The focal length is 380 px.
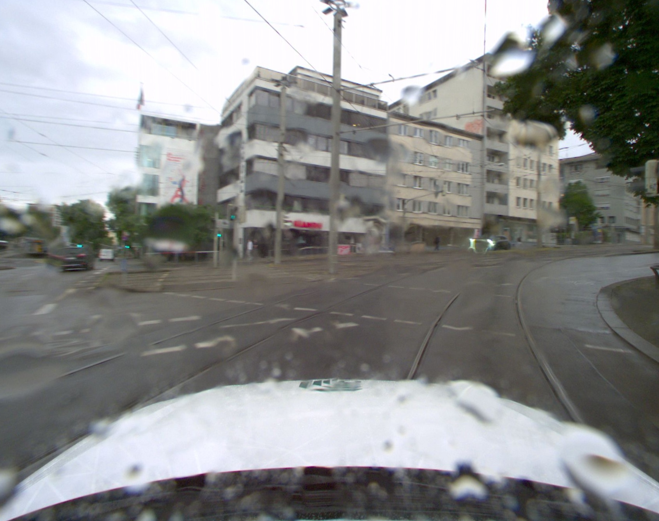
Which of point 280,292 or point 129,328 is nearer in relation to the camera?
point 129,328

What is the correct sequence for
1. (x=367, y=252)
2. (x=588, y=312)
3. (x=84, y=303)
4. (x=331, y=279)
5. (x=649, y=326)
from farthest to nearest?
1. (x=367, y=252)
2. (x=331, y=279)
3. (x=84, y=303)
4. (x=588, y=312)
5. (x=649, y=326)

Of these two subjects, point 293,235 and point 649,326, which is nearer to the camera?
point 649,326

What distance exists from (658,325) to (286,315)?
6.45m

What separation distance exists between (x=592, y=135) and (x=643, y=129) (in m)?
1.86

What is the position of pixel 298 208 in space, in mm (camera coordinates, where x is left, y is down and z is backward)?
(2982, -4867, -35584)

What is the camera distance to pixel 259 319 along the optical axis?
7.23 metres

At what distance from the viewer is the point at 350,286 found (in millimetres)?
11876

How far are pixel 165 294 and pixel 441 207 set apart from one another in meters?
39.3

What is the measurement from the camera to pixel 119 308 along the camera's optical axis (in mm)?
8512

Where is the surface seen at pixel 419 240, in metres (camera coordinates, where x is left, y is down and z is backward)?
(-10.40, -2.33, -44.03)

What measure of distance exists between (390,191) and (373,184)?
2.29 meters

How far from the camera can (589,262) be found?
19.3 m

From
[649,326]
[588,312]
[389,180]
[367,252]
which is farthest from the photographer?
[389,180]

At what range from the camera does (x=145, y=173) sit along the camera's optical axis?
1585 inches

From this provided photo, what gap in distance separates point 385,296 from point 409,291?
1246 millimetres

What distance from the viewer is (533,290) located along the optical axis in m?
11.0

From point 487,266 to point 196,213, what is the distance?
26.7 meters

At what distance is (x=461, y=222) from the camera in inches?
1844

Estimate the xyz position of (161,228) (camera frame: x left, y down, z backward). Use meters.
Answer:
(15.74, -3.02, -35.15)

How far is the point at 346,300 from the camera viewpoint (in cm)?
920

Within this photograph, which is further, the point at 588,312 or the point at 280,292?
the point at 280,292

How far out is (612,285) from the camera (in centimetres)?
1067
